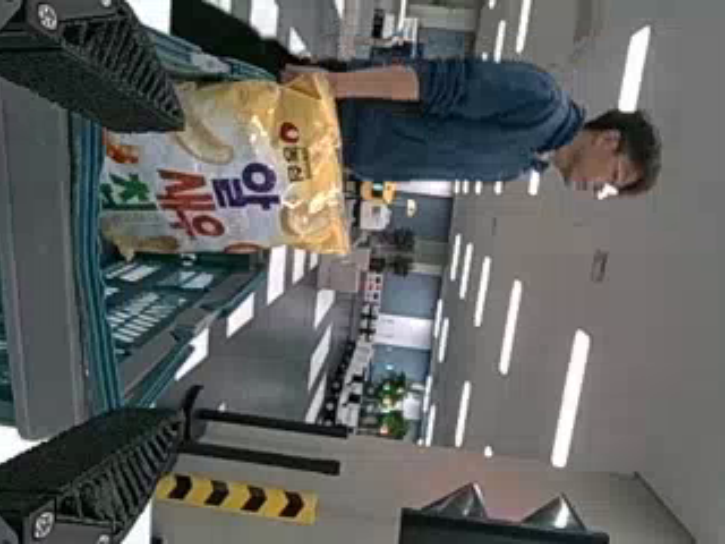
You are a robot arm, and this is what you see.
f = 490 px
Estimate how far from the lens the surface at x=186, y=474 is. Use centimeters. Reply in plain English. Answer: Along the camera's viewing axis, the surface at x=186, y=474 is 248 cm out.
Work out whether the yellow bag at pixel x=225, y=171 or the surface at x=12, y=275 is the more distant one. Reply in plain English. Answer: Of the yellow bag at pixel x=225, y=171 and the surface at x=12, y=275, the one farther from the camera is the yellow bag at pixel x=225, y=171.
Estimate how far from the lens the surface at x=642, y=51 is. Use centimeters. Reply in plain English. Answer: The z-distance from the camera to the surface at x=642, y=51 is 364 cm.
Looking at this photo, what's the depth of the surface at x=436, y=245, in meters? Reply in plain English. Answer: In this image, the depth of the surface at x=436, y=245 is roughly 13.02 m.
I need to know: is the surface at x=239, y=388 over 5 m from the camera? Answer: no
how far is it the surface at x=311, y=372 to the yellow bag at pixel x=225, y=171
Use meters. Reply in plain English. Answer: Going straight from the surface at x=311, y=372 to the yellow bag at pixel x=225, y=171 covers 7.01 m.
